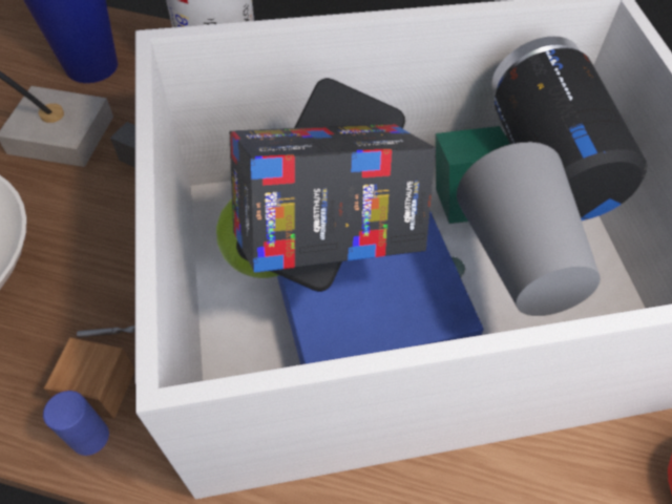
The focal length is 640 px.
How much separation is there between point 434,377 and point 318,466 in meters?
0.144

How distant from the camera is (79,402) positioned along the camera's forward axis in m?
0.442

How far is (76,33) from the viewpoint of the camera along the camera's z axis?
64.5 cm

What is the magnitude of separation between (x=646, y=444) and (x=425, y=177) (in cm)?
28.0

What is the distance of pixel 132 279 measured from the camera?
0.564 meters

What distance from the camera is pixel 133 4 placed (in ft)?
5.846

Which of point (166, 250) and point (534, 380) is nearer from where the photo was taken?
point (534, 380)

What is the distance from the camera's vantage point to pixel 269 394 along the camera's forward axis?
0.332 m

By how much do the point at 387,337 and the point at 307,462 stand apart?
0.107 m

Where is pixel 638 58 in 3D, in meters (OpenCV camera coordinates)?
(0.245, -0.157, 0.509)

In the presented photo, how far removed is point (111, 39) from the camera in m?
0.690

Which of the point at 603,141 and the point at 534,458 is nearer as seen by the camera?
the point at 603,141

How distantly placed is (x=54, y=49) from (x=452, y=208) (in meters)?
0.440

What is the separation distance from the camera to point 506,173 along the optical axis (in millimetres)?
405

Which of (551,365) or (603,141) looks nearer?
(551,365)

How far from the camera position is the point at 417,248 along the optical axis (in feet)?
1.366

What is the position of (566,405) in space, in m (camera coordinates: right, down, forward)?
(0.161, 0.108, 0.442)
